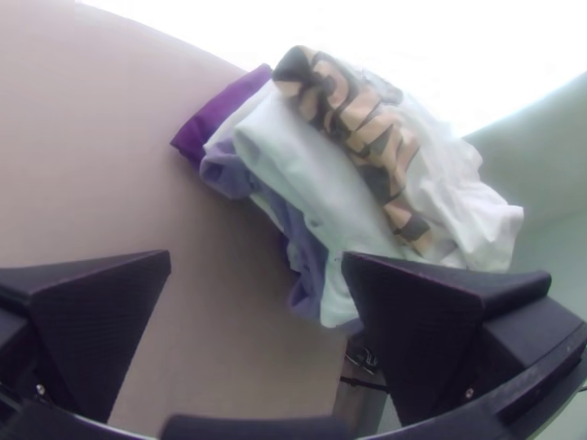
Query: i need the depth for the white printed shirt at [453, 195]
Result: About 22.0 centimetres from the camera.
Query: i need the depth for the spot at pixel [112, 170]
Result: About 24.2 centimetres from the camera.
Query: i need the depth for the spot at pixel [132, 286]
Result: About 7.4 centimetres from the camera.
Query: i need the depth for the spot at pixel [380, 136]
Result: About 19.7 centimetres from the camera.
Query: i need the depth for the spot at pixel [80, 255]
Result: About 20.8 centimetres from the camera.
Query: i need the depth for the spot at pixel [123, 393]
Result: About 20.0 centimetres from the camera.
